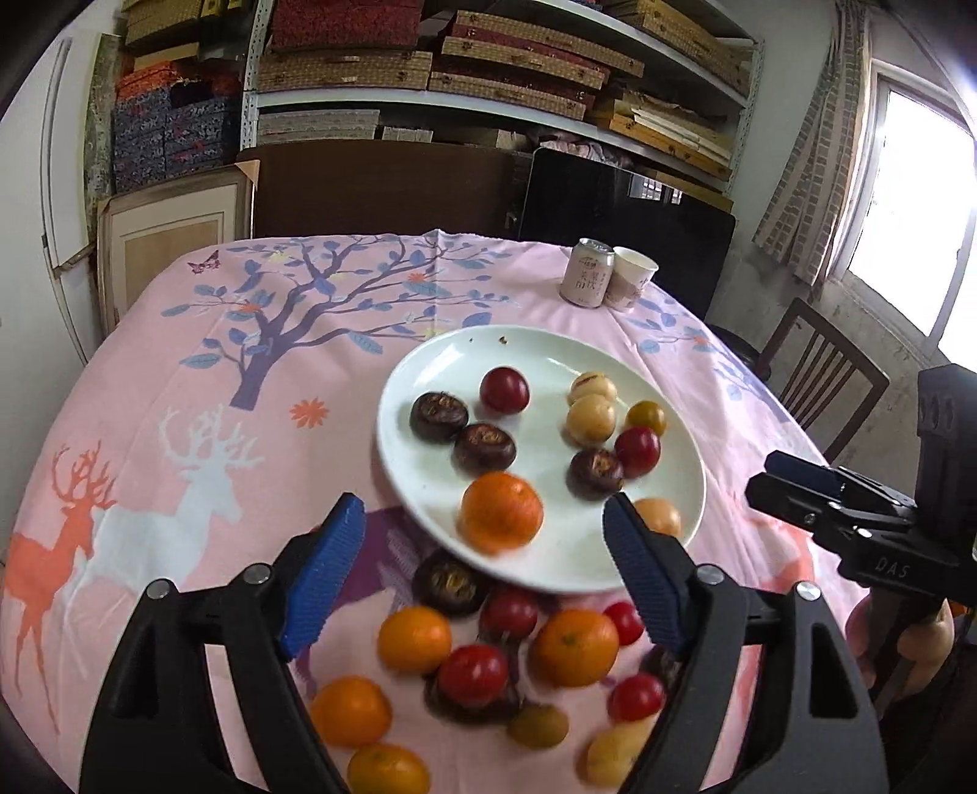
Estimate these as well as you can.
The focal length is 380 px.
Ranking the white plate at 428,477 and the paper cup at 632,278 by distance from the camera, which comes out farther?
the paper cup

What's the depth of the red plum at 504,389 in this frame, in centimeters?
28.5 cm

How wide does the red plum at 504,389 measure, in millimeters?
38 mm

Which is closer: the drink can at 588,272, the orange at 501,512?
the orange

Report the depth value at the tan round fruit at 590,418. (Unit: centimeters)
28.2 cm

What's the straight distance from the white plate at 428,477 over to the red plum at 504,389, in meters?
0.089 m

